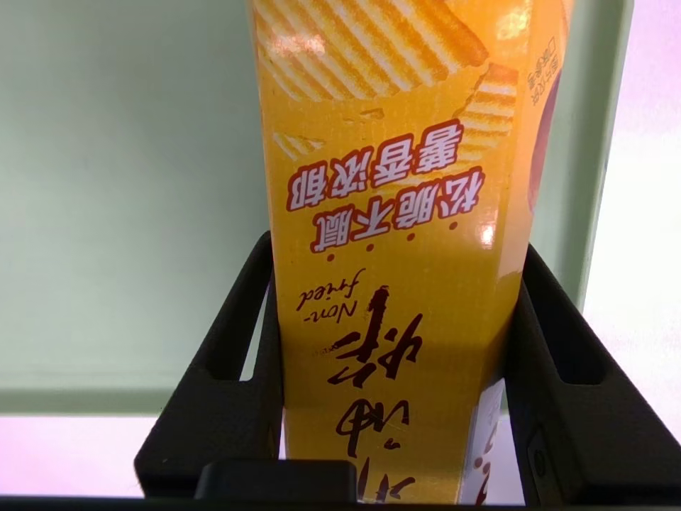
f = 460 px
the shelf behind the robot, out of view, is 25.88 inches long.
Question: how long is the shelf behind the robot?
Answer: the shelf is 25.88 inches long.

Question: Does the long yellow carton at (394, 213) or the surface at (181, 60) sit farther from the camera?
Answer: The surface at (181, 60)

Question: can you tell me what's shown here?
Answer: a black gripper is holding a yellow-orange snack box with chinese writing above a pale green tray-like surface.

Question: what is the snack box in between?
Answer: it's between the two black gripper fingers.

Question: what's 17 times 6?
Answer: 17 times 6 is 102.

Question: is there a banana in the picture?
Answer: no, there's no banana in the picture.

Question: Length of the straight line joining the surface at (406, 177) and the long yellow carton at (394, 213), in centimetres?
Answer: 0.7 cm

